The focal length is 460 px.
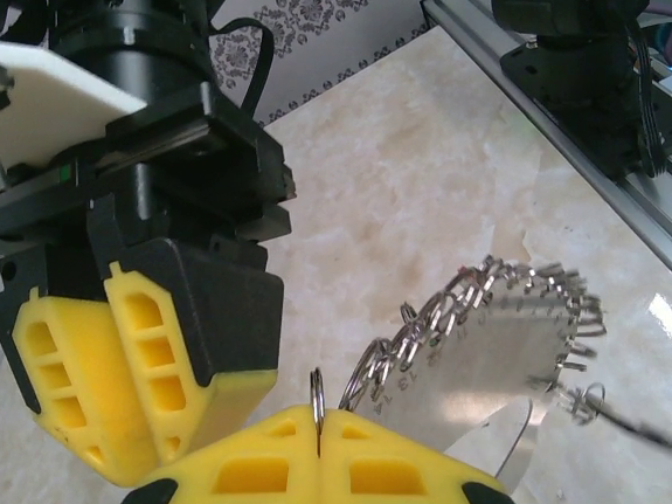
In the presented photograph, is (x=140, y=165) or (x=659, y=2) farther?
(x=659, y=2)

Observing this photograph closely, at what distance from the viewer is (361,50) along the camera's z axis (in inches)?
26.24

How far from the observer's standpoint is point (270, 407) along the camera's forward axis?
36.8 centimetres

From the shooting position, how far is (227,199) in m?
0.141

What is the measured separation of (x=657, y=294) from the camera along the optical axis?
291 millimetres

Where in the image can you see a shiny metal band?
[500, 385]

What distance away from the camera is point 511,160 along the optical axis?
40.6 cm

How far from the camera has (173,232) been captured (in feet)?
0.404

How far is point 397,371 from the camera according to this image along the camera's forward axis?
118mm

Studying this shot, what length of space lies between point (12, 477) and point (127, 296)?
1.635 ft

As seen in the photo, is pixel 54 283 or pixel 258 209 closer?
pixel 54 283

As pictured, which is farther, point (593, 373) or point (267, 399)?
point (267, 399)

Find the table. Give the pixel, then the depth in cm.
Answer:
(418, 157), 46.1 cm

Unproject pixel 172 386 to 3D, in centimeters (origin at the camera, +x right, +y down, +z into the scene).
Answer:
(-4.4, 3.6, 12.0)

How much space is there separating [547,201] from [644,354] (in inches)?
5.36

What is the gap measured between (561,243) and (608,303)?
0.057 m

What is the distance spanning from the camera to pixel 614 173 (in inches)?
13.74

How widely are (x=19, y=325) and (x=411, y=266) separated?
0.994 feet

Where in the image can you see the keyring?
(317, 393)

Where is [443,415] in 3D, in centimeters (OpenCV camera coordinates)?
(3.2, 4.9, 13.6)
